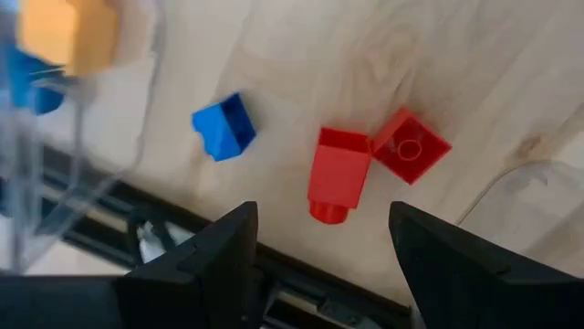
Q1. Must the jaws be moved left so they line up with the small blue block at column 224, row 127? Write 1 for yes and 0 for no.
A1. 1

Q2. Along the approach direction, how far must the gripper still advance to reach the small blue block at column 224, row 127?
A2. 71 millimeters

